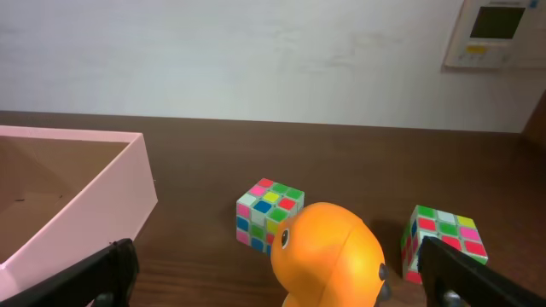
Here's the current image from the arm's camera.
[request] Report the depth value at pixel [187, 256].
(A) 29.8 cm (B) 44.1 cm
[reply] (A) 29.8 cm
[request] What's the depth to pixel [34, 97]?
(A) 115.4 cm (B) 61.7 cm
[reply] (B) 61.7 cm
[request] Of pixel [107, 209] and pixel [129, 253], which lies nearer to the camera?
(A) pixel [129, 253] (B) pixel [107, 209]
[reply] (A) pixel [129, 253]
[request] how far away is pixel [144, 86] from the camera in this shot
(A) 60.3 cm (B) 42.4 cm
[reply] (A) 60.3 cm
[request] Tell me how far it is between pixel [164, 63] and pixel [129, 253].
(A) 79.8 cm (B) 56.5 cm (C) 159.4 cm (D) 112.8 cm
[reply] (B) 56.5 cm
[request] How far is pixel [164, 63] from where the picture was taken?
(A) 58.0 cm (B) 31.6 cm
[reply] (A) 58.0 cm
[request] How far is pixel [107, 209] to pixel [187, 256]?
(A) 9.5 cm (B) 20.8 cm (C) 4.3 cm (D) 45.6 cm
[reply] (A) 9.5 cm
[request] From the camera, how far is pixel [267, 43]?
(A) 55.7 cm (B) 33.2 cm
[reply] (A) 55.7 cm
